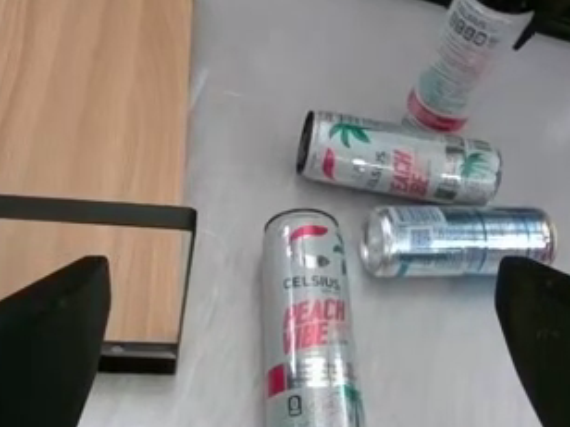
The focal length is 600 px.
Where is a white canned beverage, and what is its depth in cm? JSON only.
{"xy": [369, 154], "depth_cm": 46.6}
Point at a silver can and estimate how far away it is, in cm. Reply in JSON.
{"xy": [426, 241], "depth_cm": 42.8}
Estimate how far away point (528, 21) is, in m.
0.436
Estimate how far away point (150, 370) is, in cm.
38.4
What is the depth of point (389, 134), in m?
0.473
